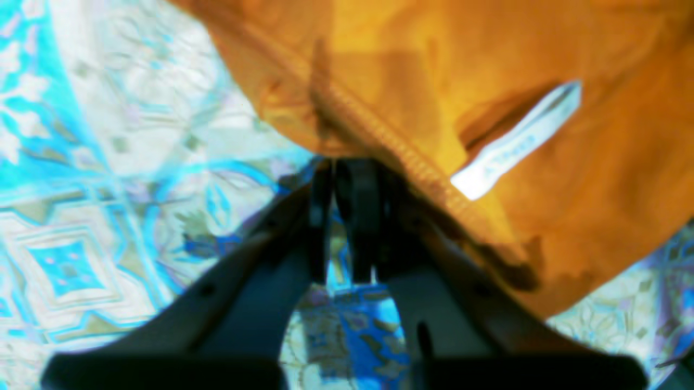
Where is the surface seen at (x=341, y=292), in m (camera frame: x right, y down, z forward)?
(-0.006, 0.050, 0.157)

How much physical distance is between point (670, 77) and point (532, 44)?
6.4 cm

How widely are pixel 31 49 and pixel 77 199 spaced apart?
0.222ft

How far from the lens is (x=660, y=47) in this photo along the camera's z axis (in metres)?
0.119

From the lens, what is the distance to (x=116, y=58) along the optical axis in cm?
12.3

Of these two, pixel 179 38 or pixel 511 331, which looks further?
pixel 179 38

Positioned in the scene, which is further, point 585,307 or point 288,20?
point 585,307

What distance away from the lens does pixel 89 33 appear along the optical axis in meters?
0.120

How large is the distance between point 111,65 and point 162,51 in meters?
0.024

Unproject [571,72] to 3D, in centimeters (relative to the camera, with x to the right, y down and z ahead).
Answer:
(9.1, -5.2, 12.1)

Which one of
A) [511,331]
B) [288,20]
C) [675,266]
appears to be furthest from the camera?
[675,266]

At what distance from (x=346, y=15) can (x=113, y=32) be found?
0.318ft

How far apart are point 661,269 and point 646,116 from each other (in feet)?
0.282

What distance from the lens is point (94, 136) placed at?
0.438ft

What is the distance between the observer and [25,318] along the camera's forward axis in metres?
0.163

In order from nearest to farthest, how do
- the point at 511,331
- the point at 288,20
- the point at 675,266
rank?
1. the point at 511,331
2. the point at 288,20
3. the point at 675,266

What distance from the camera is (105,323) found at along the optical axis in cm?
16.3

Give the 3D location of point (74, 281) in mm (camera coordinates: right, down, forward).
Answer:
(-150, 45, 156)

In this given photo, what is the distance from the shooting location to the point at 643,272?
15.4 cm

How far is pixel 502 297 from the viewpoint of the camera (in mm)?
64

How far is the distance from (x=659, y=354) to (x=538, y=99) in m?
0.179

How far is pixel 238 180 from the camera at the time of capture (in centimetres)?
13.9

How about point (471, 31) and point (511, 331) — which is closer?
point (511, 331)
